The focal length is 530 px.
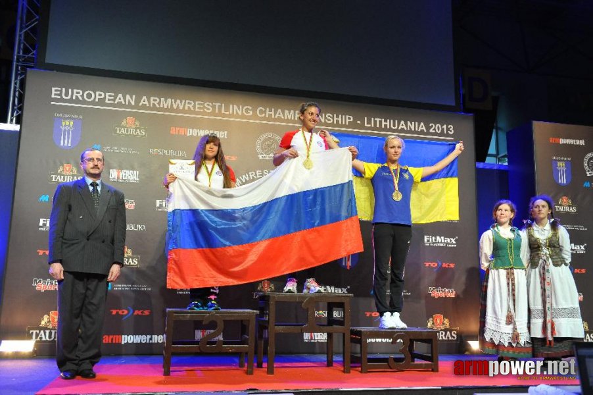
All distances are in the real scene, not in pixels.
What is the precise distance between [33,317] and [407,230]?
3.35m

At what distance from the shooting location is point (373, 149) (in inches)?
194

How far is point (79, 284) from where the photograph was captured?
3.66m

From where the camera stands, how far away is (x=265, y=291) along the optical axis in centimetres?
438

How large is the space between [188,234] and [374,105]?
277 cm

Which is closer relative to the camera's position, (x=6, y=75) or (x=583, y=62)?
(x=6, y=75)

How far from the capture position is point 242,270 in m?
4.12

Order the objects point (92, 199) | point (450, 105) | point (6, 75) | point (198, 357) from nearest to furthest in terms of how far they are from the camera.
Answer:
1. point (92, 199)
2. point (198, 357)
3. point (450, 105)
4. point (6, 75)

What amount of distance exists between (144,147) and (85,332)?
2070 millimetres

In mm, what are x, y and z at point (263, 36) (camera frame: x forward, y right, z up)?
(5844, -364, 1765)

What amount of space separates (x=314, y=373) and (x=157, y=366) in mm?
1243

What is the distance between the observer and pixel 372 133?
18.9 feet

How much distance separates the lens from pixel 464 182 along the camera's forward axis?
19.5 ft

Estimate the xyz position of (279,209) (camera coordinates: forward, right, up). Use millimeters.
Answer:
(4289, -140, -93)

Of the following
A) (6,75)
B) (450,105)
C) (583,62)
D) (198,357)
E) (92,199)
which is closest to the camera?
(92,199)

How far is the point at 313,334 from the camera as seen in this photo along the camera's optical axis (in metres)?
5.28

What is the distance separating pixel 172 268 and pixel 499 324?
2.68 m

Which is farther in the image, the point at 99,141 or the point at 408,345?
the point at 99,141

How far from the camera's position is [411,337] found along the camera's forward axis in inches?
164

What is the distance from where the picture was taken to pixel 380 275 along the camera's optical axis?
427cm

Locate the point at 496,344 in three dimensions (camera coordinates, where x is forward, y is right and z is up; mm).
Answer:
(4398, 1649, -1214)

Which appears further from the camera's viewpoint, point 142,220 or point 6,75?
point 6,75

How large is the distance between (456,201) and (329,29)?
2.45 m
